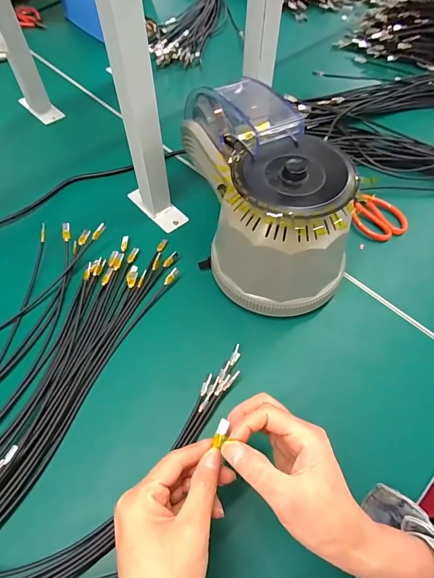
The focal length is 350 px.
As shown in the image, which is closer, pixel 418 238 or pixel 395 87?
pixel 418 238

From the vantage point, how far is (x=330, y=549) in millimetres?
214

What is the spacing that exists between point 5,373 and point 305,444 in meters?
0.325

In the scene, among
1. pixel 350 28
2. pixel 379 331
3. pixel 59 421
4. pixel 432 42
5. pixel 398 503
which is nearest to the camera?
pixel 398 503

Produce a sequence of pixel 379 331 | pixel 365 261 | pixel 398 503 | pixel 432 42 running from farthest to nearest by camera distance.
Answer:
pixel 432 42 > pixel 365 261 > pixel 379 331 > pixel 398 503

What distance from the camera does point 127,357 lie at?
396 mm

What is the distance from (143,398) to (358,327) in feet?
0.850

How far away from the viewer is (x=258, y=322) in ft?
1.343

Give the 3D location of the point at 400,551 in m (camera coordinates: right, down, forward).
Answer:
(0.128, 0.183, 0.231)

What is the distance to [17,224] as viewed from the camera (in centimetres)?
49.3

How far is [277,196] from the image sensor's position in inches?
13.32

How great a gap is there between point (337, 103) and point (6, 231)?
58.1 cm

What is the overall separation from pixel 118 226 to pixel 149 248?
0.195ft

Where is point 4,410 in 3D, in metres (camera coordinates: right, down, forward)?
(-0.217, 0.124, 0.354)

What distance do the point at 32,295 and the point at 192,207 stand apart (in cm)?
24.3

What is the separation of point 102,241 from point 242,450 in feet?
1.110

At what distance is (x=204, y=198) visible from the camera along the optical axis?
522mm

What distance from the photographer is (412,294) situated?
0.448 meters

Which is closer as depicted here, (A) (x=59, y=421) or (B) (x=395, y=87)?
(A) (x=59, y=421)

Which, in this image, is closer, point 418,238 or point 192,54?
point 418,238

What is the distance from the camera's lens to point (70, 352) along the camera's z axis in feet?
1.268

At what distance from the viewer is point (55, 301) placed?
16.71 inches

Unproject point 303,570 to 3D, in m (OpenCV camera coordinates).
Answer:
(0.074, 0.239, 0.280)
